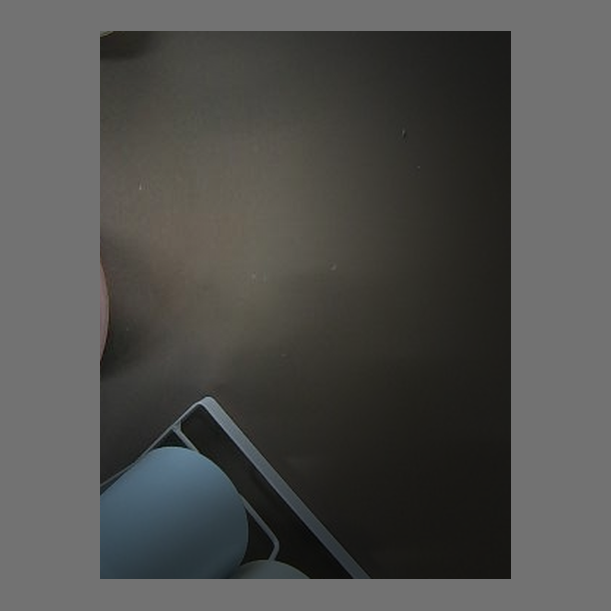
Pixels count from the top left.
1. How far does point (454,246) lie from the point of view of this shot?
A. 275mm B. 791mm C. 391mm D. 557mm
C.
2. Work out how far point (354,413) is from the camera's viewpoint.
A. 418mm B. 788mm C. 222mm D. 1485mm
A.
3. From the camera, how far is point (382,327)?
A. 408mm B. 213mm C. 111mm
A.
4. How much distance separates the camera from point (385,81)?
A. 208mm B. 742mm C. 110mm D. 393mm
D.
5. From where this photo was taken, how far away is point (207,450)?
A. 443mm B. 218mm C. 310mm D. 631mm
A.
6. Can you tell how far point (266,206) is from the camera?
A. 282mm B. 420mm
B.
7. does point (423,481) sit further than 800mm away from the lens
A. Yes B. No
B.
